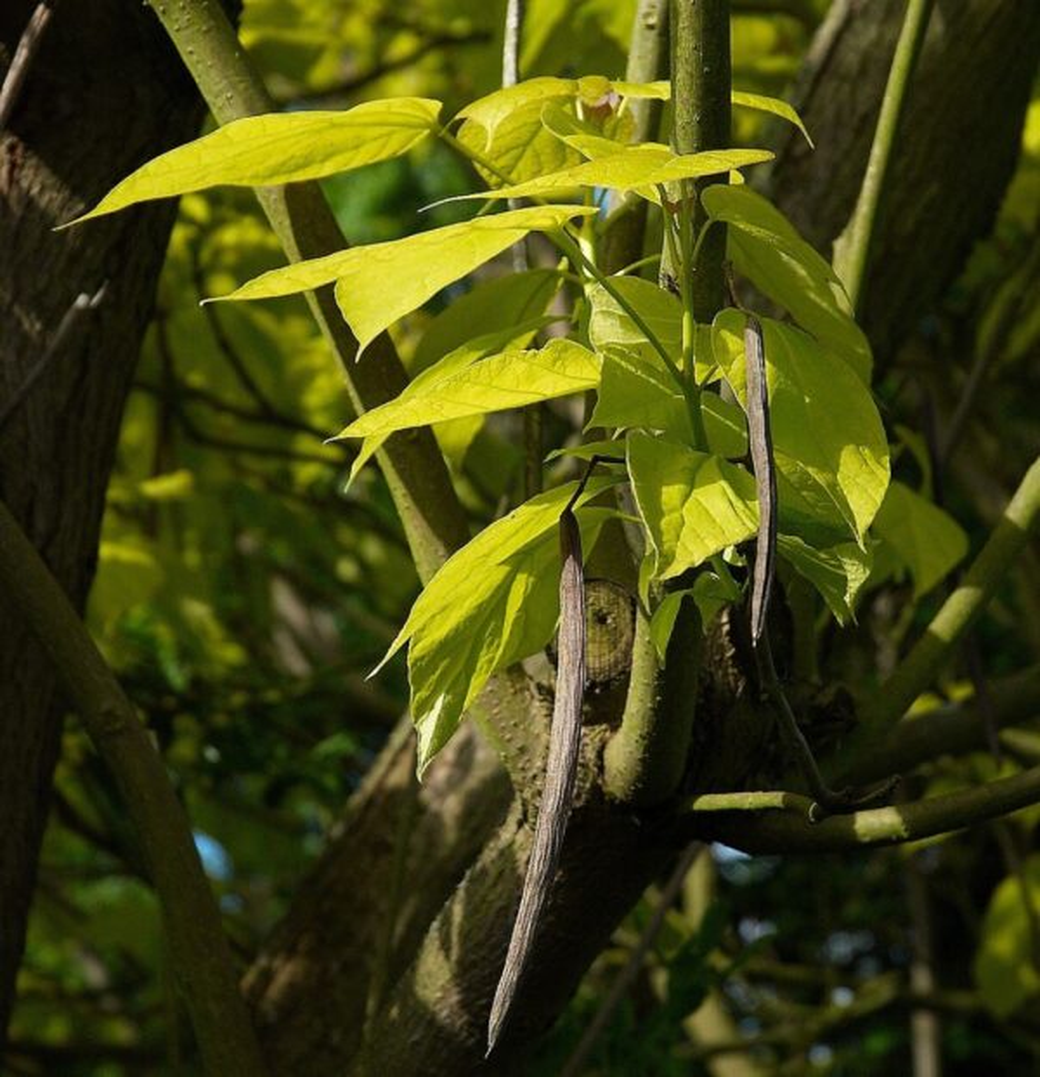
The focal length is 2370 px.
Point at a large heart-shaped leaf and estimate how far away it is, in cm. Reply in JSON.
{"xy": [281, 150], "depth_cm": 135.8}
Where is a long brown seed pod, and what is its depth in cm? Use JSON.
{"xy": [555, 776], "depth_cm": 122.0}
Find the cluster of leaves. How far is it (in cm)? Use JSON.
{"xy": [588, 354], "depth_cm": 125.2}
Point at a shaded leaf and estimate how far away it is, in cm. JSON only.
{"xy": [487, 609], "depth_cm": 133.4}
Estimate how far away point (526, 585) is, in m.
1.343
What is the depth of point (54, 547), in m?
1.935
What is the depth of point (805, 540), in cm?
126.6
